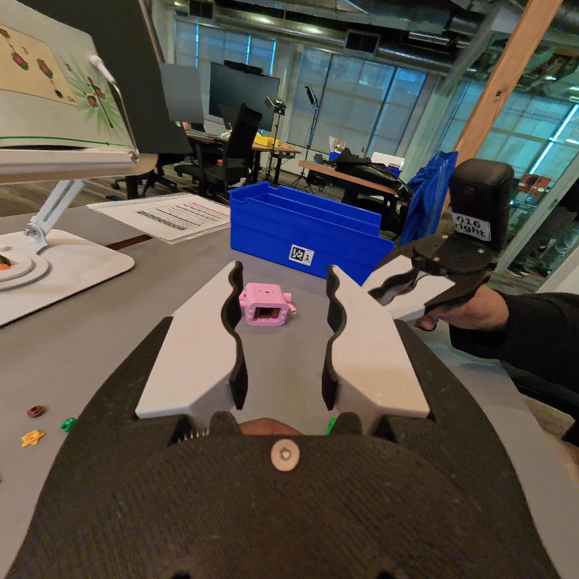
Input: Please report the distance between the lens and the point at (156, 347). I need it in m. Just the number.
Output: 0.079
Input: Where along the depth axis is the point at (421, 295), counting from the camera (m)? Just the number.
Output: 0.231
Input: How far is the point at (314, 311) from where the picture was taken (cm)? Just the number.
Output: 35.1
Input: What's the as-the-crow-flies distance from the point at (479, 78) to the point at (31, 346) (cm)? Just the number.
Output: 662.1
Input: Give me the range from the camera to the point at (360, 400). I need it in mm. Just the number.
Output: 66
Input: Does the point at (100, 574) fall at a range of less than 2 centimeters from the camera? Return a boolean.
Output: False
